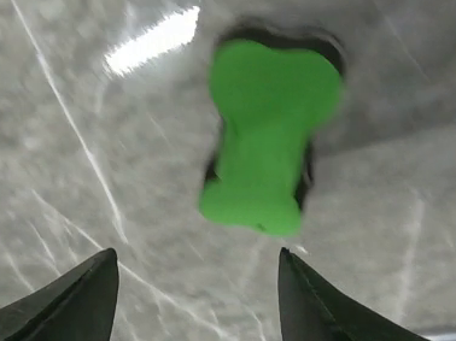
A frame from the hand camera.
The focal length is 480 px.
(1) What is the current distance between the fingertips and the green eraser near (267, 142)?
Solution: 0.044 metres
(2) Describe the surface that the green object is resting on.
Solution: It is a shiny grey surface with white marble-like veins.
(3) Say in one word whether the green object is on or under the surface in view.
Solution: On
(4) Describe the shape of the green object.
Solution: It is shaped like a bone, with a narrower middle and wider, rounded ends.
